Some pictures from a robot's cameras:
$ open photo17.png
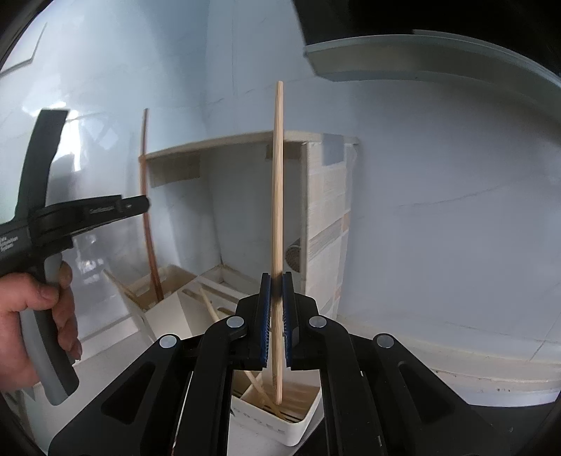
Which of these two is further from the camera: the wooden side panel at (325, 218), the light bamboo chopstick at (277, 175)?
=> The wooden side panel.
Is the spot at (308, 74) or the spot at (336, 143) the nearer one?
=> The spot at (336, 143).
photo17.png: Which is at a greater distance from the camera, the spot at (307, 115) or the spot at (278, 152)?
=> The spot at (307, 115).
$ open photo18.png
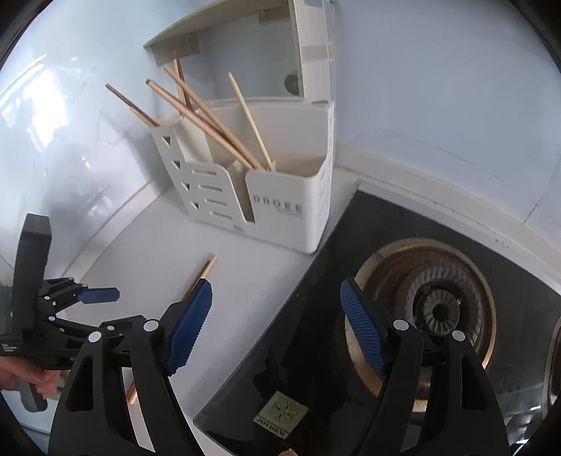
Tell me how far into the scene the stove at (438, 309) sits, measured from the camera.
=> ~174 millimeters.
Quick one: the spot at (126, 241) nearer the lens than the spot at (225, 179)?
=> No.
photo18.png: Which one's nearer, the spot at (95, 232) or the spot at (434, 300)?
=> The spot at (434, 300).
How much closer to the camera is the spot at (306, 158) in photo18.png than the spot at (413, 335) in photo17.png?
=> 38 millimeters.
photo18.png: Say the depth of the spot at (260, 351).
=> ~195 millimeters.
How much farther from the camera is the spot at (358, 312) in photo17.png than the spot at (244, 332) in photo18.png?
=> 87 millimeters.
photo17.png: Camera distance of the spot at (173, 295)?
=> ~185 millimeters.
